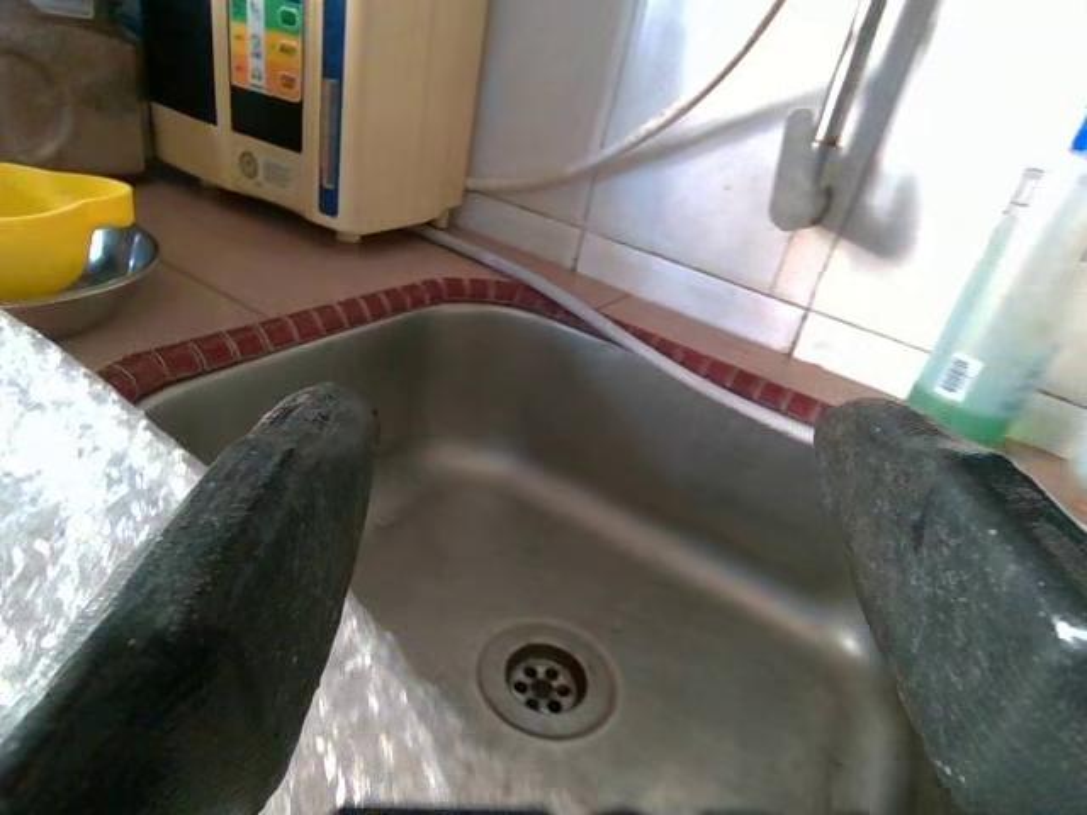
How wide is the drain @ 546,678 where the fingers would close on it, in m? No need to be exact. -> 0.08 m
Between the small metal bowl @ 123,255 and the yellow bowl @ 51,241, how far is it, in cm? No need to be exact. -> 5 cm
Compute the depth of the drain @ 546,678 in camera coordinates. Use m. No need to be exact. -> 0.41 m
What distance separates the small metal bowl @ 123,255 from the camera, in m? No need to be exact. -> 0.36 m
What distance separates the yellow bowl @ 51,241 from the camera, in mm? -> 307 mm
